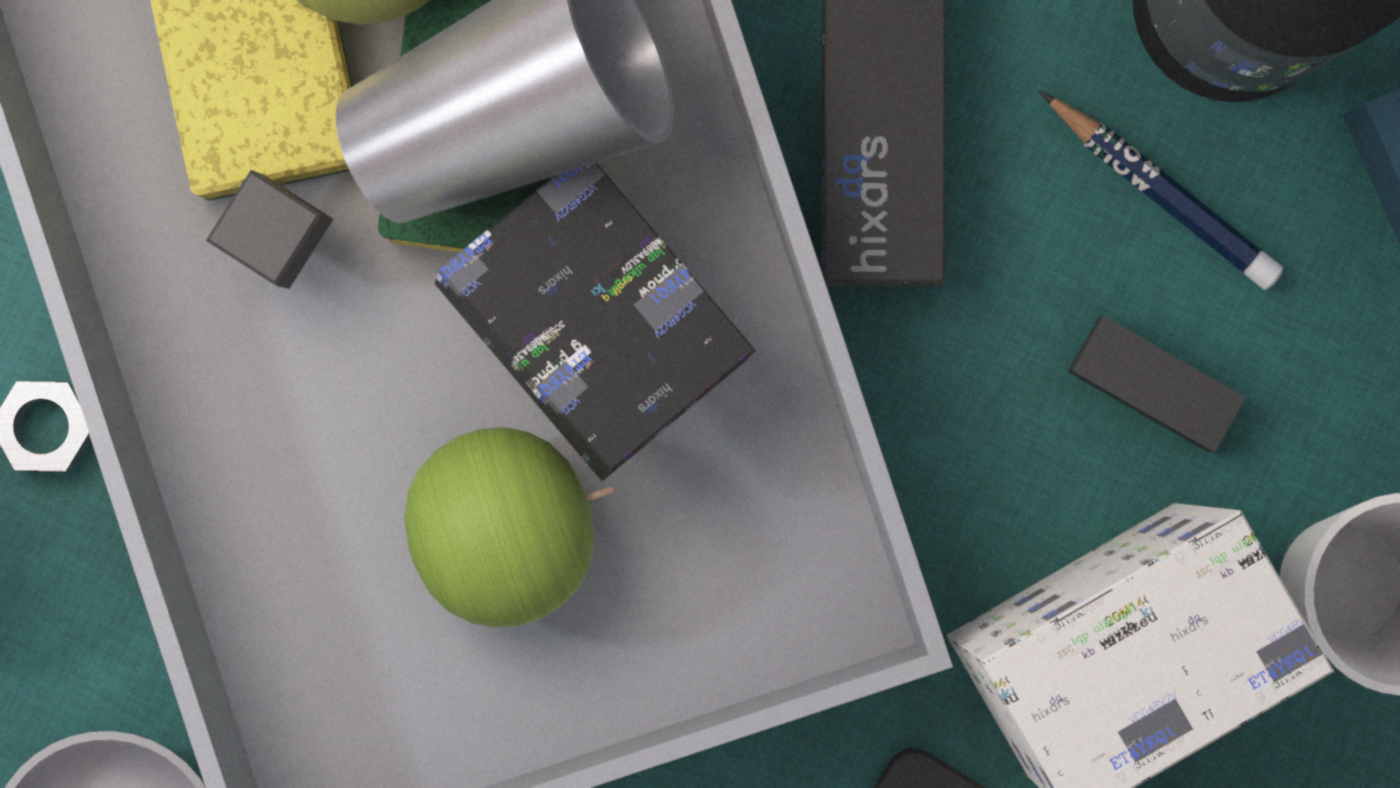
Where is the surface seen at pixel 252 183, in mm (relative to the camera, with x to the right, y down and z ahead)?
(-158, -74, 1251)

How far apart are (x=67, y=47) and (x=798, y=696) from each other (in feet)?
1.189

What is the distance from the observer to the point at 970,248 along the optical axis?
1313 mm

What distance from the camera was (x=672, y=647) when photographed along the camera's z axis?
1.307 meters

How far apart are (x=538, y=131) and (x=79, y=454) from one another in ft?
0.759

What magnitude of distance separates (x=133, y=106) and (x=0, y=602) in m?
0.190

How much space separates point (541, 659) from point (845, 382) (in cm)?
16.5

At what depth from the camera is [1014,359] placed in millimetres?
1312

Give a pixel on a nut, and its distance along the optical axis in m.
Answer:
(16, 439), 1.296 m

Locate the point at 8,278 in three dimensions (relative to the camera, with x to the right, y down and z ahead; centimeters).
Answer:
(-25.6, -4.3, 131.2)

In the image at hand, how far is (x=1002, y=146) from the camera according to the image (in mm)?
1313

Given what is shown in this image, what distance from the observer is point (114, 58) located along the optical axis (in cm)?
131.1

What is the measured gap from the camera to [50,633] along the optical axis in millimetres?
1310

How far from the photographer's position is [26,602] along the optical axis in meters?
1.310

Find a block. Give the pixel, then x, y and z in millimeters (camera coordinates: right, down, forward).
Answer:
(269, 229), at (-152, -58, 1251)

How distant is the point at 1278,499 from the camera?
1311mm
